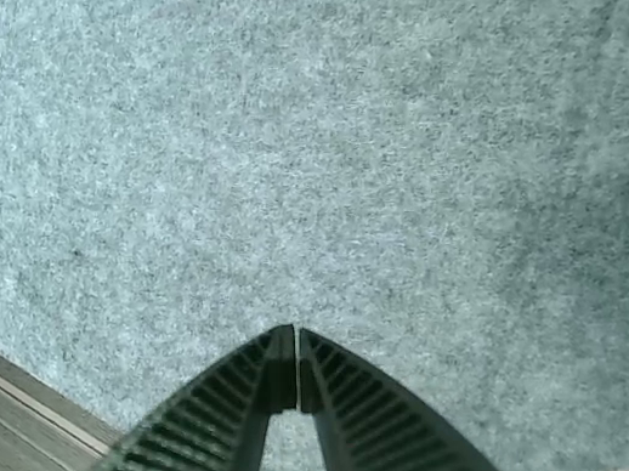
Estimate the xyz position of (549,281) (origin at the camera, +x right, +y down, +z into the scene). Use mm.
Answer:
(86, 17, 199)

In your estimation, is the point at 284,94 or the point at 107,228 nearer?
the point at 284,94

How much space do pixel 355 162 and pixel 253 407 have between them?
0.146m

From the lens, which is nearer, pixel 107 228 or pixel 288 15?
pixel 288 15

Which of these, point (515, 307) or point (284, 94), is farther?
point (284, 94)

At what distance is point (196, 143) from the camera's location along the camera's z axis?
10.59 inches

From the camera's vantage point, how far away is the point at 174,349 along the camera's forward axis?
272mm

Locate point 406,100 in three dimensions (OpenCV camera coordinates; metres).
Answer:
(0.037, -0.055, 0.224)

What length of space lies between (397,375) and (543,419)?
56 mm

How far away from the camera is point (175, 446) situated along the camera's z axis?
0.091 m

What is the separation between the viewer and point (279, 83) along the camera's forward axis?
0.250 meters

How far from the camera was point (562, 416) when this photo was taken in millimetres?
194

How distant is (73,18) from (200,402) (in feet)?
0.902

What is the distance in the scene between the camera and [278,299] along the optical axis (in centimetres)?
24.8

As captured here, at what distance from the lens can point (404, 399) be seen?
0.101 meters

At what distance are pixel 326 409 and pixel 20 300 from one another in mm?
277

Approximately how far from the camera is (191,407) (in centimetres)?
10.2

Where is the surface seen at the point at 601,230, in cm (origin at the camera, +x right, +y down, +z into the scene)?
(10.1, -0.2, 19.2)

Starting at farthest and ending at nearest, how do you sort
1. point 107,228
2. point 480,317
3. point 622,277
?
point 107,228
point 480,317
point 622,277

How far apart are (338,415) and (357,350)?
0.440 ft

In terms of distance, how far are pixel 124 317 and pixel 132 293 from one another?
0.55 inches

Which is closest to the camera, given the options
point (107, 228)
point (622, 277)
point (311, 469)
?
point (622, 277)

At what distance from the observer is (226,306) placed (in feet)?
0.852
